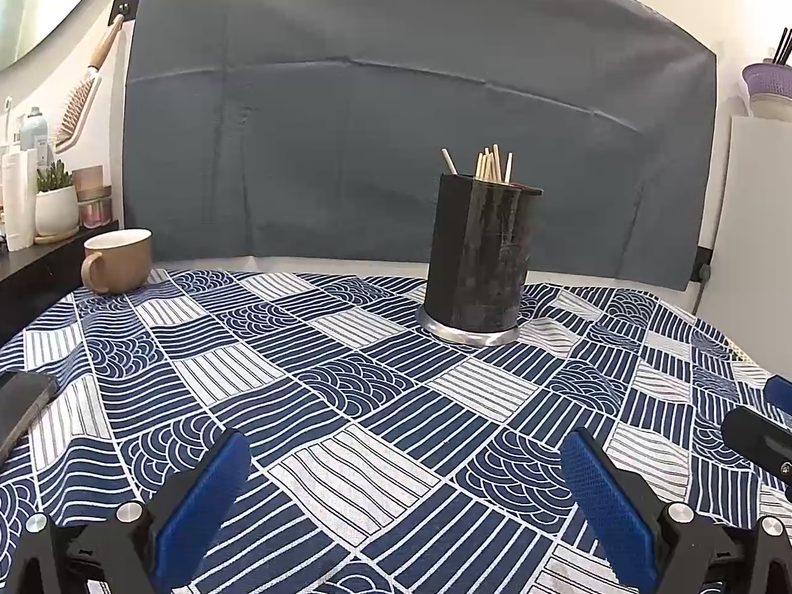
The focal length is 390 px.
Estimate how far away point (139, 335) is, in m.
0.315
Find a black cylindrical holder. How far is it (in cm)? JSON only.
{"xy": [479, 257], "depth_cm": 36.1}
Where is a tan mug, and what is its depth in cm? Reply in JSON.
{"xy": [116, 260], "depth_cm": 36.9}
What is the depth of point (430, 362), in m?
0.344
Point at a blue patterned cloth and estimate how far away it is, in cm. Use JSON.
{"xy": [343, 416], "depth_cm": 26.0}
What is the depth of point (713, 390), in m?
0.340
